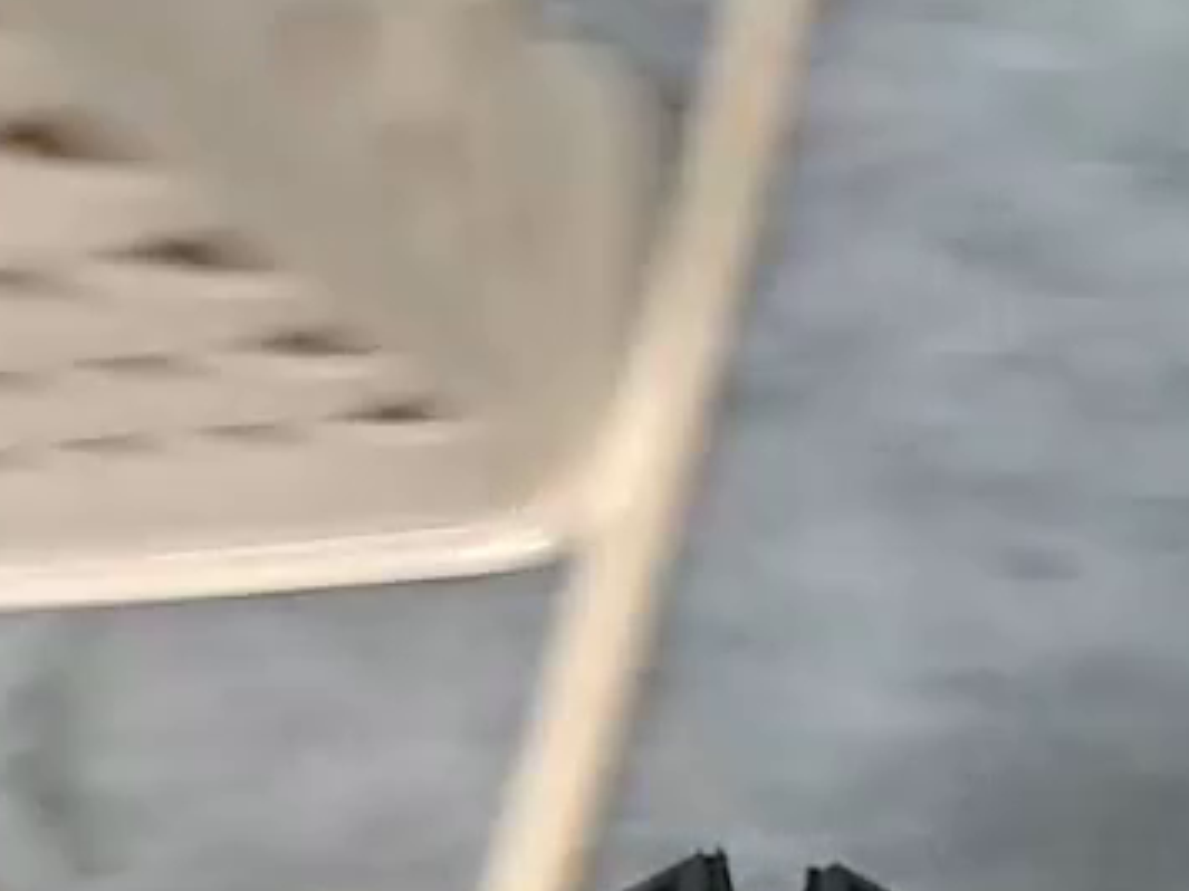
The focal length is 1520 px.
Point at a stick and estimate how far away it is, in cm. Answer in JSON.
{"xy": [718, 206], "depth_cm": 21.2}
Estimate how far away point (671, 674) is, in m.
0.197
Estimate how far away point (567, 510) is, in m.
0.201
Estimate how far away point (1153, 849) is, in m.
0.173
